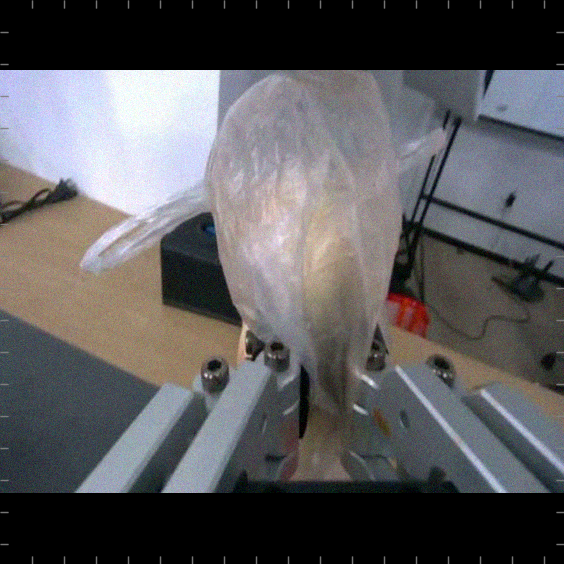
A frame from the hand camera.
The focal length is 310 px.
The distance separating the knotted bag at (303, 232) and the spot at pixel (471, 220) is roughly 2.99 m.
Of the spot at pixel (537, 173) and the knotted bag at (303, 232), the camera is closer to the knotted bag at (303, 232).
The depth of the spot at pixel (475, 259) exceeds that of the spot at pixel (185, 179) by 2.08 m.
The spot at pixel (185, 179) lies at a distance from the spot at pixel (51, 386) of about 0.34 m.
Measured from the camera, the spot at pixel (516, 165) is 2.40 m away.
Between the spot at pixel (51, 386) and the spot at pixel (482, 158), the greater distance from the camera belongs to the spot at pixel (482, 158).
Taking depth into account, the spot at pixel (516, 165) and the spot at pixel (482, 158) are 0.24 m apart.
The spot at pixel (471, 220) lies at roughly 2.61 m from the camera.
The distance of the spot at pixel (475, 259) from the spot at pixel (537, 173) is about 0.63 m.
